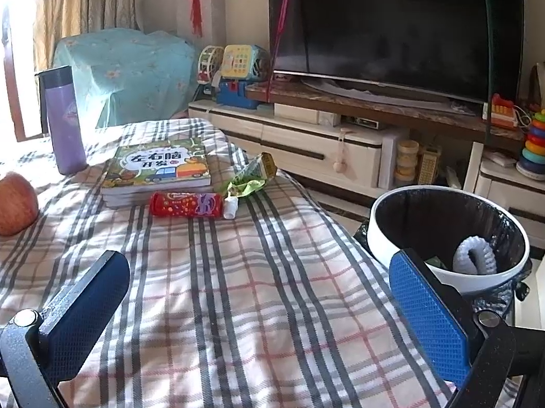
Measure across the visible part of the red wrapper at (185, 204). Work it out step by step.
Real size: about 9.5 cm
Endpoints: (148, 204), (223, 205)
Apparent size = sqrt((223 - 148)^2 + (205 - 204)^2) = 75 px
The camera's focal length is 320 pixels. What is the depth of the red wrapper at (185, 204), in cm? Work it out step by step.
Distance = focal length * real size / apparent size = 320 * 9.5 / 75 = 40.5 cm
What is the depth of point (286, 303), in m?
0.256
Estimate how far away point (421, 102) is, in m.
1.200
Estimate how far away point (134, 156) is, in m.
0.513
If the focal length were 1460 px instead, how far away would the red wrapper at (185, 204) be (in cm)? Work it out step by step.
Distance = focal length * real size / apparent size = 1460 * 9.5 / 75 = 184.9 cm
